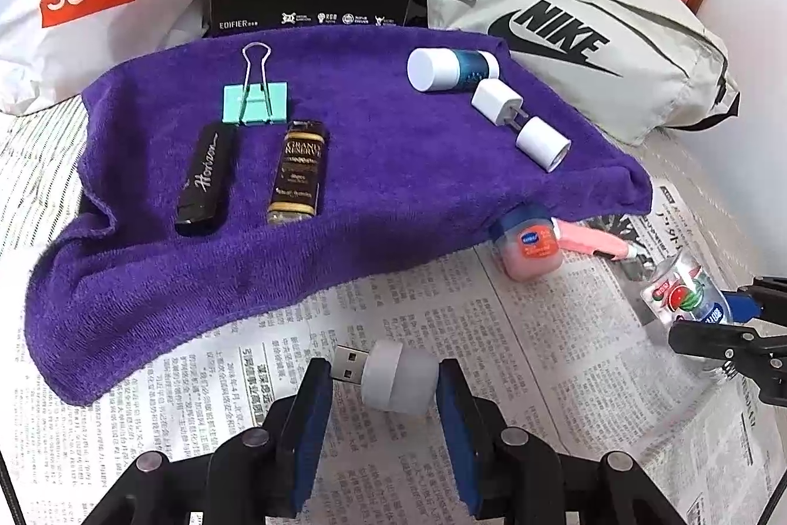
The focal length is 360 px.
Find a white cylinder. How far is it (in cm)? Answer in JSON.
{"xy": [541, 141], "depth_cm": 21.9}
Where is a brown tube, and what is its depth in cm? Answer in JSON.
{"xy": [298, 171], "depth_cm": 17.3}
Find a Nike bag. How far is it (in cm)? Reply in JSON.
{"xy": [576, 27], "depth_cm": 25.8}
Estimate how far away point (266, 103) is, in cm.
19.9
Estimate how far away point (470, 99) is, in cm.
26.8
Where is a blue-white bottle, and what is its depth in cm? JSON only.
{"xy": [447, 68], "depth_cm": 24.1}
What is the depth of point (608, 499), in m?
0.055
